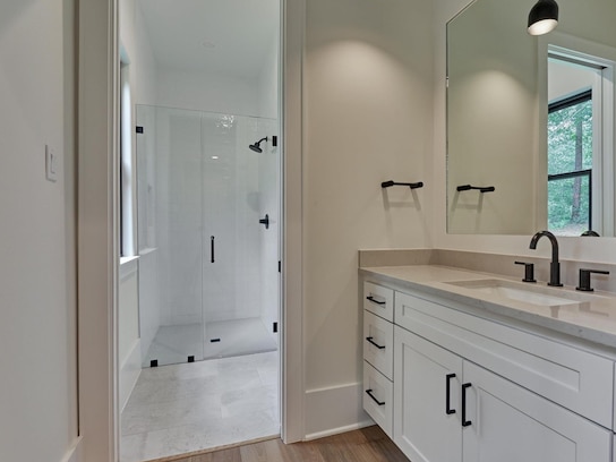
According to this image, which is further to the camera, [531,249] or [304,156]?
[304,156]

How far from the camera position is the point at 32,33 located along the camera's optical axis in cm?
102

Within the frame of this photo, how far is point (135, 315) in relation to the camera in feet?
7.98

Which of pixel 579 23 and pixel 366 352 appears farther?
pixel 366 352

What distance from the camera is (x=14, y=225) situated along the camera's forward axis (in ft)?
3.02

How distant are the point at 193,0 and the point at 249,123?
44.4 inches

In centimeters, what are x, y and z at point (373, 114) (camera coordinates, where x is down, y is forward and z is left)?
(-66, 185, -37)

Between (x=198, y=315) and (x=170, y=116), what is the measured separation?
1.94m

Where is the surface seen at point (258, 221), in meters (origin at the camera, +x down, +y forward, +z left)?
(-0.10, 3.44, 0.51)

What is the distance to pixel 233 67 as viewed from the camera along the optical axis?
3.66m

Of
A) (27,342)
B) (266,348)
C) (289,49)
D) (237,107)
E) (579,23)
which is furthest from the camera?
(237,107)

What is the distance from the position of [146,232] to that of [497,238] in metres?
2.72

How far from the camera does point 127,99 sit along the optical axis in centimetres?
243

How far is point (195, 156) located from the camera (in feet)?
10.7

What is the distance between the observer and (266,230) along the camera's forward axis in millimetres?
3303

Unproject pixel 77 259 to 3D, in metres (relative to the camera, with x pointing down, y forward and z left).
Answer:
(0.12, 1.37, 0.96)

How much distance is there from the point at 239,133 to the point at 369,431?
9.33 feet

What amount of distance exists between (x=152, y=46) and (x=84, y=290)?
2.77 m

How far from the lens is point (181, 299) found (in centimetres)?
319

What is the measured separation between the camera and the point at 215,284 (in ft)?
10.9

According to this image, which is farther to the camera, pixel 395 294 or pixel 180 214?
pixel 180 214

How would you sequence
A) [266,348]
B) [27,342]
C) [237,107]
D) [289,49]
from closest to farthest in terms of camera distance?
[27,342]
[289,49]
[266,348]
[237,107]

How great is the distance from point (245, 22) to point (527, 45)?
222cm
